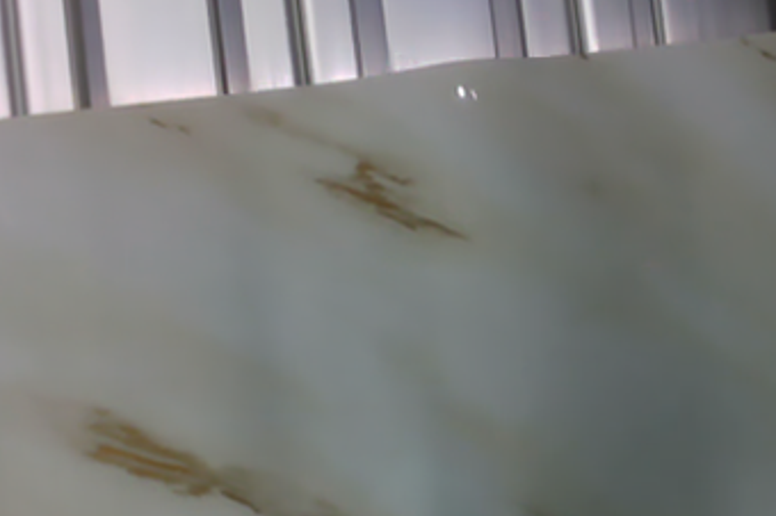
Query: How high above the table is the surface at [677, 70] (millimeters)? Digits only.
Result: 0
